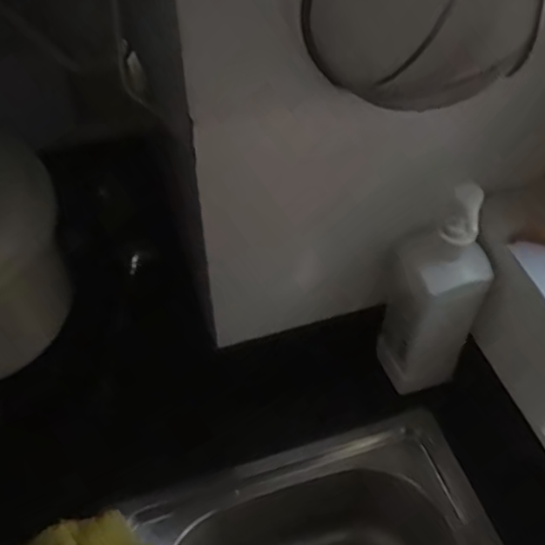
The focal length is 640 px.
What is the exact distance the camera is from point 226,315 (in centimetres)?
72.9

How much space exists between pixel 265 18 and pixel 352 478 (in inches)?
20.59

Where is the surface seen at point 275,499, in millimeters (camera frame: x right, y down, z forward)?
(4, 273, 746)

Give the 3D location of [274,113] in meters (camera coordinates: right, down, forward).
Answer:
(0.002, -0.129, 0.560)

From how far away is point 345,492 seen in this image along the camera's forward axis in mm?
792

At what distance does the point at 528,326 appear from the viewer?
769 mm

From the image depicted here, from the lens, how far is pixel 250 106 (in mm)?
544

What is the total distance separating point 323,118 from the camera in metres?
0.587

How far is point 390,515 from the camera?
85.5cm

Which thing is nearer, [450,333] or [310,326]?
[450,333]

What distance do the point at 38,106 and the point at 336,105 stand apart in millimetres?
488

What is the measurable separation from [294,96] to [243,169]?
79 millimetres

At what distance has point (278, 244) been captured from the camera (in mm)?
683

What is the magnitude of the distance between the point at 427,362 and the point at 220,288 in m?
0.252

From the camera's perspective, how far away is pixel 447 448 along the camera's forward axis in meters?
0.748

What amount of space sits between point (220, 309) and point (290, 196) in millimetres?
156

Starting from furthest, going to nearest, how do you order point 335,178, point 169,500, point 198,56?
point 169,500
point 335,178
point 198,56

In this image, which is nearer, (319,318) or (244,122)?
(244,122)

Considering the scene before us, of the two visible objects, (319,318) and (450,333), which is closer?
(450,333)

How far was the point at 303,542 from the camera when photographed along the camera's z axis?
0.845 meters

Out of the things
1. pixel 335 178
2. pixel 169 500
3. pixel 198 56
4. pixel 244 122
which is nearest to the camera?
pixel 198 56

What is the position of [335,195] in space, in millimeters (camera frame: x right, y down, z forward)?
(64, -75, 663)

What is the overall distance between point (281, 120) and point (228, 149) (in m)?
0.051
